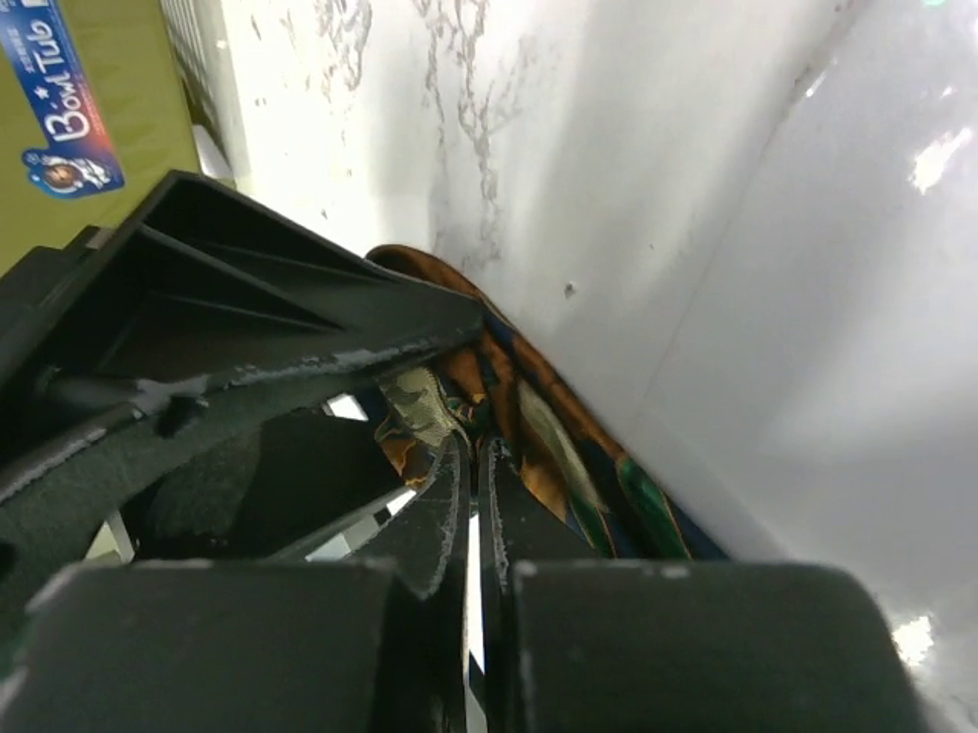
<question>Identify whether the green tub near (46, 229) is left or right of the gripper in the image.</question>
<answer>Pretty sure it's left.</answer>
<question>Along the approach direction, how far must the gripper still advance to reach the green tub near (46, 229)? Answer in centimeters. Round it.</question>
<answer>21 cm forward.</answer>
